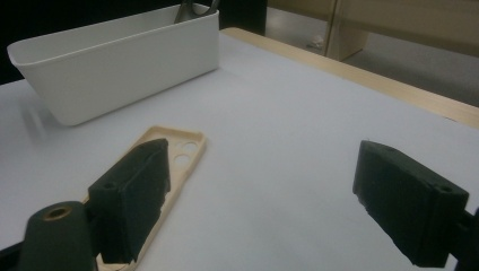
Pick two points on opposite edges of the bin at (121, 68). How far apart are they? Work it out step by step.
Physical span ≈ 25.6 cm
Edge pixels: (32, 86), (218, 41)
Apparent span = √((218 - 32)² + (86 - 41)²) = 191 px
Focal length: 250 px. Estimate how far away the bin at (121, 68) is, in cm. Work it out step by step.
Depth = focal length × physical span / apparent span = 250 × 25.6 / 191 = 33.5 cm
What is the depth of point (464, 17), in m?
1.18
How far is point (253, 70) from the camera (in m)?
0.43
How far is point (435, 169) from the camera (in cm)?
25.3
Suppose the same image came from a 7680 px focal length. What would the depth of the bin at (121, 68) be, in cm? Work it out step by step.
Depth = focal length × physical span / apparent span = 7680 × 25.6 / 191 = 1029.4 cm
